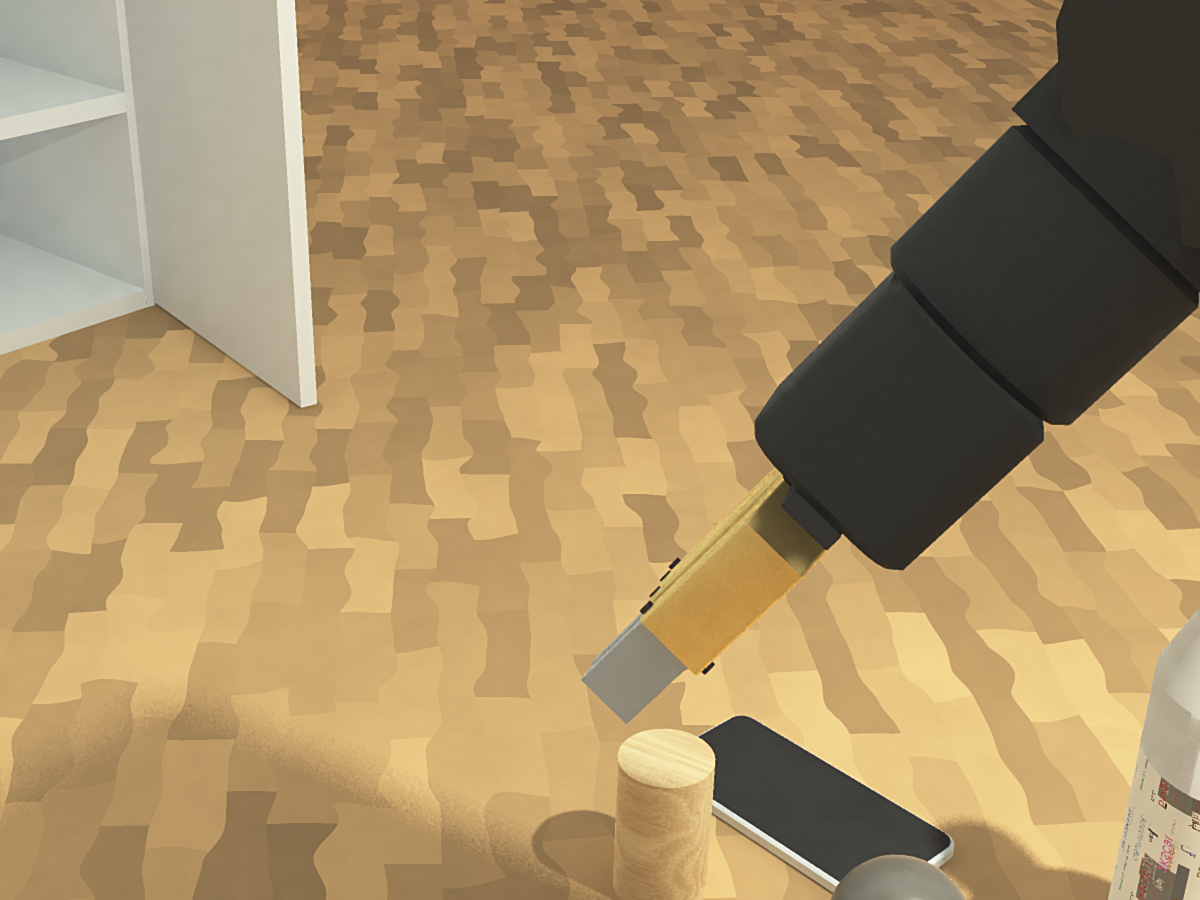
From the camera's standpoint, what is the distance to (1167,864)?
677mm

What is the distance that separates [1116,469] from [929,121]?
1002mm

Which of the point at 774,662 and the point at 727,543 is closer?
the point at 727,543

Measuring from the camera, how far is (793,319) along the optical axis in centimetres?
151.8

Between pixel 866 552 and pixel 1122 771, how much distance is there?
53.7 centimetres

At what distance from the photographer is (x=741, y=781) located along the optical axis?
0.890 metres

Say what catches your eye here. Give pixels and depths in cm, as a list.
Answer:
- cylinder (663, 816): 78.0 cm

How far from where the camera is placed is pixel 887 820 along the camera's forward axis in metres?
0.864

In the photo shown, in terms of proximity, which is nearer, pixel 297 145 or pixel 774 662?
pixel 774 662

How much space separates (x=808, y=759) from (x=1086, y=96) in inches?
21.69

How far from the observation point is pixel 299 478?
121.1 cm

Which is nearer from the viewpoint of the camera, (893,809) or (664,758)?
(664,758)

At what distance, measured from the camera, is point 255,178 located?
1.276 m

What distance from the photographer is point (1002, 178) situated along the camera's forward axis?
444mm

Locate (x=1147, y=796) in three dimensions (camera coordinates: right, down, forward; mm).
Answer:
(224, 142, 680)

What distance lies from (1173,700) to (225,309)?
36.66 inches

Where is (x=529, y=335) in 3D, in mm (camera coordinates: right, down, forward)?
(-62, -101, 1468)

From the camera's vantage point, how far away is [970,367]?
1.429 ft
